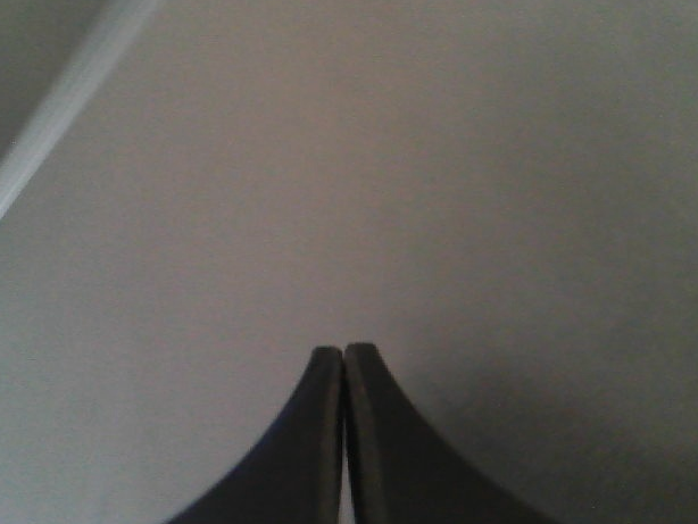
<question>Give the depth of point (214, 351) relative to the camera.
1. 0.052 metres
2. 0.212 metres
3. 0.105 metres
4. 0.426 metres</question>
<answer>2.</answer>
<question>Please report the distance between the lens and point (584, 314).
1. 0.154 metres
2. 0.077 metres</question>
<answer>1.</answer>
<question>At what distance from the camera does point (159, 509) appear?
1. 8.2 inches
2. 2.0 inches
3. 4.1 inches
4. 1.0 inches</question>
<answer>1.</answer>
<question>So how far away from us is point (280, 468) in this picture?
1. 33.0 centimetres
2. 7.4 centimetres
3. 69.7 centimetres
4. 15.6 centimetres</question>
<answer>2.</answer>
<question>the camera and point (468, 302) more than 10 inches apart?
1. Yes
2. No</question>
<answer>2.</answer>
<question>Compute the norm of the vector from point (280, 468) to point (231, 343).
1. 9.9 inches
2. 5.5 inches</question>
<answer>2.</answer>
